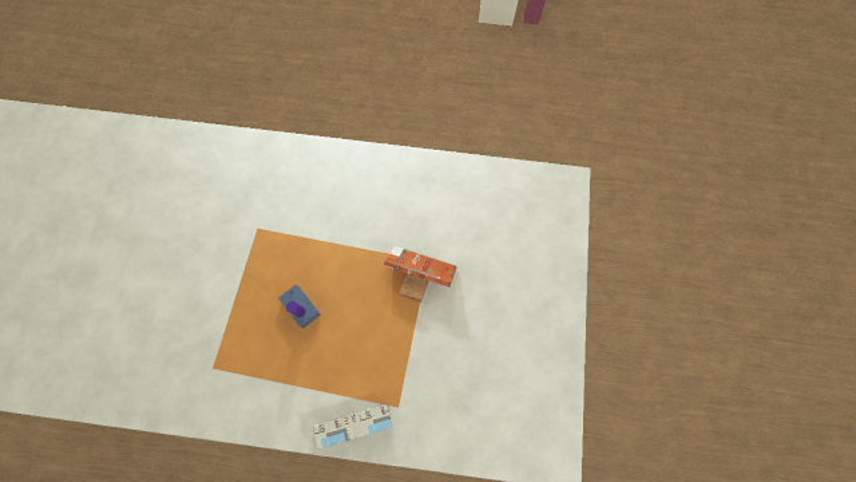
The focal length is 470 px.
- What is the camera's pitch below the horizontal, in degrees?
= 73
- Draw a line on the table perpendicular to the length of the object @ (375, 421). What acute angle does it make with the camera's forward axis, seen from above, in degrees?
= 15
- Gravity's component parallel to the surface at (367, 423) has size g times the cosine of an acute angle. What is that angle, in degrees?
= 90
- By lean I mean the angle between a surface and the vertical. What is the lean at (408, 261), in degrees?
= 45
